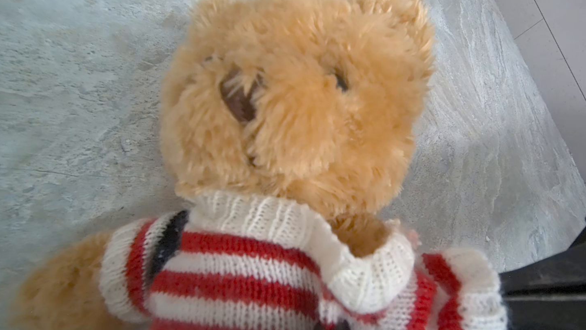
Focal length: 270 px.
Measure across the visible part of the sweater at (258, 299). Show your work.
Actual size ≈ 14.9 cm
Edges: (104, 299), (500, 299)
Apparent size = 500 − 104 = 396 px
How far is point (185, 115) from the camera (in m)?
0.100
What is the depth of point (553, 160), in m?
0.491
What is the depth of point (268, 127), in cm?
9.7
